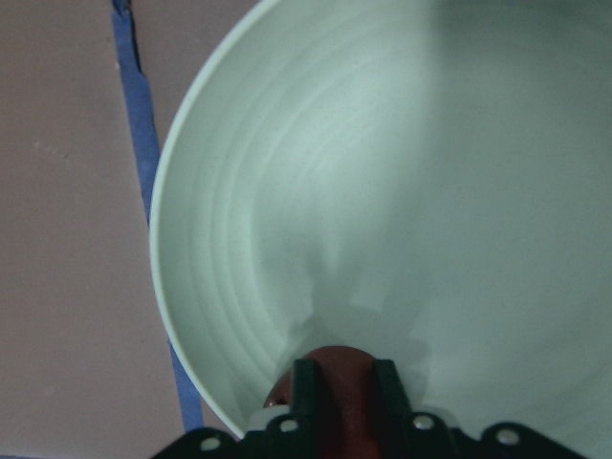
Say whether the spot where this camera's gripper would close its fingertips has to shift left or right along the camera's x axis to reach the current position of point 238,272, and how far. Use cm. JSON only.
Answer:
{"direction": "left", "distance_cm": 3.8}

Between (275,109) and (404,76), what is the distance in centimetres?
4.1

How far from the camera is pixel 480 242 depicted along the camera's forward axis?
0.155m

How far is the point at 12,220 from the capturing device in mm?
182

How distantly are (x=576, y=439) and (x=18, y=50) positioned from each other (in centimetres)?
25.2

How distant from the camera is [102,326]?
195 mm

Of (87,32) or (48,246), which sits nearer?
(87,32)

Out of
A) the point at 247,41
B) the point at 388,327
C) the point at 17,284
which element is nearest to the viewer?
the point at 247,41

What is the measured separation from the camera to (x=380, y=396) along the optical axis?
0.136 m

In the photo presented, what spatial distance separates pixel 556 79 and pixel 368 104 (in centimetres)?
5.6

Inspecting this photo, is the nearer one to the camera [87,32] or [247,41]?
[247,41]

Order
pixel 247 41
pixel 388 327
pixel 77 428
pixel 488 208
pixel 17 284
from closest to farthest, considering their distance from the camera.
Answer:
pixel 247 41
pixel 488 208
pixel 388 327
pixel 17 284
pixel 77 428

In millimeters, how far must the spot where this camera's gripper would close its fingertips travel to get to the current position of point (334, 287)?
37

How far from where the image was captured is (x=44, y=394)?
0.213 metres

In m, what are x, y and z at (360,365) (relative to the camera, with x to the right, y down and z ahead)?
(0.018, 0.046, 0.152)

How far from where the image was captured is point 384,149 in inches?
5.80

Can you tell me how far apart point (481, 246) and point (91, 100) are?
0.487ft

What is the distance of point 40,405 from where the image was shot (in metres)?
0.216

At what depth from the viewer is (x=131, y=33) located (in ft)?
0.492

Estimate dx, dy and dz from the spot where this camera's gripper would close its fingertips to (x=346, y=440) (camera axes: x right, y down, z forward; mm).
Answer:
(-1, 4, -31)

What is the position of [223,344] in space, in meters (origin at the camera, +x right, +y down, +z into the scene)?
(-0.032, 0.043, 0.168)

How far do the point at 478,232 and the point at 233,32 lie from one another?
102mm

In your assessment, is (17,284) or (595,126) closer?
(595,126)

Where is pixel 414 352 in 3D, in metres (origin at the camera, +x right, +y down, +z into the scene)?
(0.041, 0.047, 0.173)

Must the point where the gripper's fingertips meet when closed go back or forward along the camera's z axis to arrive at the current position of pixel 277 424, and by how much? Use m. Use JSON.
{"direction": "back", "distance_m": 0.046}

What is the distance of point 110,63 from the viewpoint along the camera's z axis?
154 millimetres

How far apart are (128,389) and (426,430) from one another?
15.0 cm
